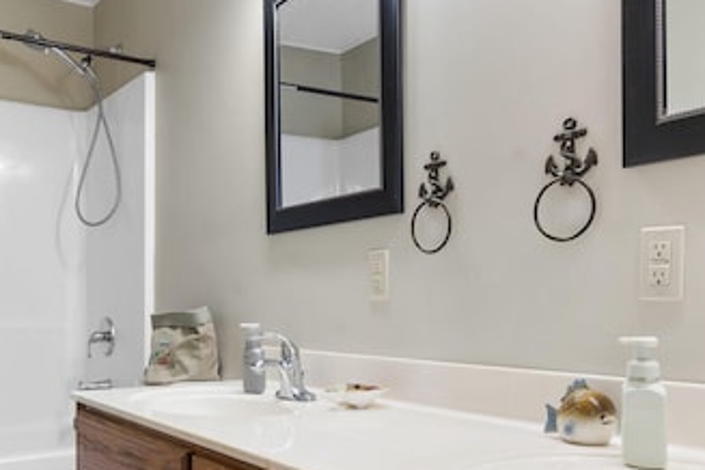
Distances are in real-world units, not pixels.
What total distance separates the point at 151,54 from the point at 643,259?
2137 mm

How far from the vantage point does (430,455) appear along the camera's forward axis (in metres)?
0.99

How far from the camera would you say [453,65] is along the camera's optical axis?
1.49m

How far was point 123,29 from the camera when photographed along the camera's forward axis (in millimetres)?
2973

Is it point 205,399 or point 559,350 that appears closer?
point 559,350

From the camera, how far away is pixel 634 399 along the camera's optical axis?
96cm

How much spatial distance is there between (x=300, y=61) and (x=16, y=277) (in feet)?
6.04

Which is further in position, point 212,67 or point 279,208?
point 212,67

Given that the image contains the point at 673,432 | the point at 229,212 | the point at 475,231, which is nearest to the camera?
the point at 673,432

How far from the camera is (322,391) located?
5.51ft

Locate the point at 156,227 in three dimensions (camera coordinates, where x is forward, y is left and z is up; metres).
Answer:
(2.62, 0.76, 0.03)

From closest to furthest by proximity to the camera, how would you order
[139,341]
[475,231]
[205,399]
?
[475,231] → [205,399] → [139,341]

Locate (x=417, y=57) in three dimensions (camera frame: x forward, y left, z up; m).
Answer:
(1.58, -0.13, 0.38)

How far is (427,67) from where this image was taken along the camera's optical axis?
1.55m

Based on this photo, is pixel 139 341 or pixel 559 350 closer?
pixel 559 350

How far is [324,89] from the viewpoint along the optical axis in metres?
1.84

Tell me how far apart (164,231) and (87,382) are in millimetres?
900

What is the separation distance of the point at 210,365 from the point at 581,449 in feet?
4.21

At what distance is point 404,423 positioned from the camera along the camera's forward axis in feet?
4.14

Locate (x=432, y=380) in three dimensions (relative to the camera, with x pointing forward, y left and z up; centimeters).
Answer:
(144, -16, -31)

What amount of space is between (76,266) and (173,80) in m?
1.12

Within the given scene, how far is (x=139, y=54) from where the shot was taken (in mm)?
2823

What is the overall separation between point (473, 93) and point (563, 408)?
2.15 feet
